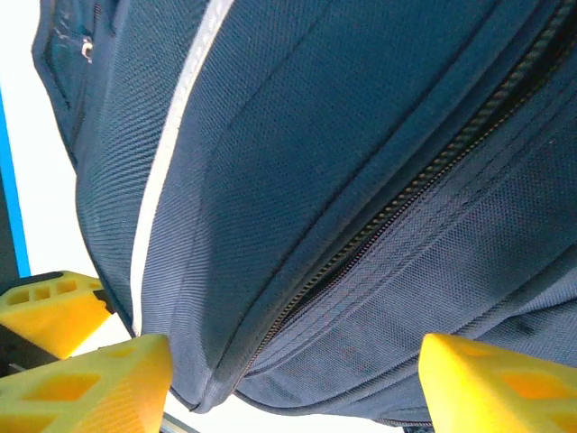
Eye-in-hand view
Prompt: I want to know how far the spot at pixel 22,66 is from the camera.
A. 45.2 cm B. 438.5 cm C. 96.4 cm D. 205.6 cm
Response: A. 45.2 cm

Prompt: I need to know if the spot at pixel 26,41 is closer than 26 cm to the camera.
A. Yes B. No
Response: B. No

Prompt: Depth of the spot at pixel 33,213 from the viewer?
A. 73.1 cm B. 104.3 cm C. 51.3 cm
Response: C. 51.3 cm

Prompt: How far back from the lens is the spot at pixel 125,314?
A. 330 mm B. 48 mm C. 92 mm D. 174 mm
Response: D. 174 mm

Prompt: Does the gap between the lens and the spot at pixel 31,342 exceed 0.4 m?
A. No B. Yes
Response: A. No

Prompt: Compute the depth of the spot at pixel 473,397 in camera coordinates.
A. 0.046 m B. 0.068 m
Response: B. 0.068 m

